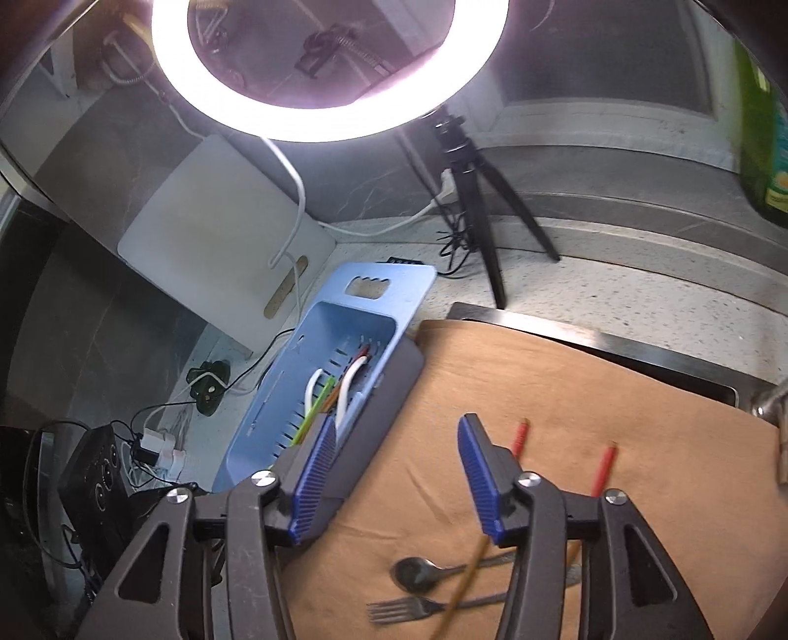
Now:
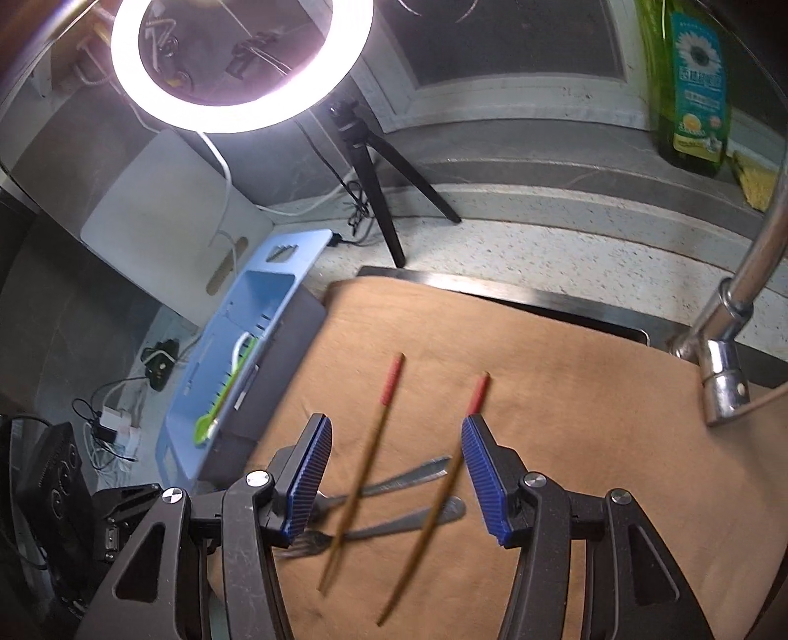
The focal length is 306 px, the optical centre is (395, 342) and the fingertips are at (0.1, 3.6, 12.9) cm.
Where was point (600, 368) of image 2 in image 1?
[708, 436]
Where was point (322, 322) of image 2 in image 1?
[422, 372]
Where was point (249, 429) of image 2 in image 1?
[338, 487]
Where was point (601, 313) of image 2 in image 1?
[700, 370]
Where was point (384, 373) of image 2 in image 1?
[508, 440]
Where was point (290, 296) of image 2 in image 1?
[394, 345]
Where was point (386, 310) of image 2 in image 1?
[503, 366]
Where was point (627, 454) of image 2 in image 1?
[721, 516]
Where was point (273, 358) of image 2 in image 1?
[370, 412]
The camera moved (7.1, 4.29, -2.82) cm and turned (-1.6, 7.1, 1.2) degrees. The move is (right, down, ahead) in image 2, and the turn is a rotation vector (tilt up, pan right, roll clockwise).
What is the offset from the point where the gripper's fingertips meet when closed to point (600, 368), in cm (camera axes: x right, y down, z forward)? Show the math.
Same point in image 1: (708, 436)
Lens distortion: too large to triangulate
Depth ≈ 18.4 cm
Right of the camera ≈ 14.7 cm
Down from the camera ≈ 1.8 cm
Offset = (right, down, depth) - fingertips = (14.7, 1.8, 18.4) - (0.1, 3.6, 12.9) = (14.6, -1.8, 5.5) cm
Would the fingertips close on that exact spot? no
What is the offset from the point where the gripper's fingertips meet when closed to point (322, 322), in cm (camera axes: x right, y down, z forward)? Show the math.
Same point in image 1: (422, 372)
Lens distortion: small
With the camera's turn undone = (422, 372) rotated by (1.6, -7.1, -1.2) degrees = (385, 363)
Disparity in x = 385 - 322 = 63 px
Pixels from centre = 385 - 395 = -10 px
Depth = (focal length × move right - pixels from centre × move ahead) / disparity = (306 × 7.1 - (-10) × (-2.82)) / 63 = (2172.6 - 28.2) / 63 = 2144.4 / 63 = 34.0 cm
Right of the camera ≈ -8.3 cm
Down from the camera ≈ -2.2 cm
Offset = (right, down, depth) - fingertips = (-8.3, -2.2, 34.0) - (0.1, 3.6, 12.9) = (-8.4, -5.8, 21.1) cm
Would the fingertips close on that exact spot? no
